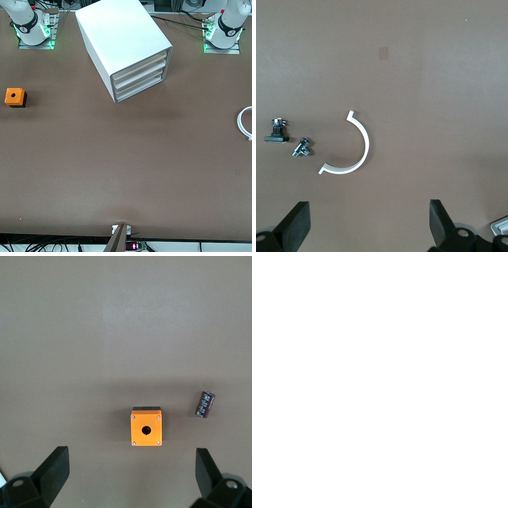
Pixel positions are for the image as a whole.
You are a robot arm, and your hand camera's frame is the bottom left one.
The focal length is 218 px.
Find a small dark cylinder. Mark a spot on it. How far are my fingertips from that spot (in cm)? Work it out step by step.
Where the fingertips would meet: at (134, 453), depth ≈ 16.4 cm
Small dark cylinder: at (205, 404), depth ≈ 52.4 cm
Ahead = object depth − fingertip depth = 52.4 − 16.4 = 36.0 cm
Right of the fingertips ≈ 14.7 cm
Down from the fingertips ≈ 1.2 cm
Total distance = √(ahead² + right² + down²) = √(36.0² + 14.7² + 1.2²) = 38.9 cm
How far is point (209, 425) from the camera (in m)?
0.560
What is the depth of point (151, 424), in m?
0.498
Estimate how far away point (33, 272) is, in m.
0.509
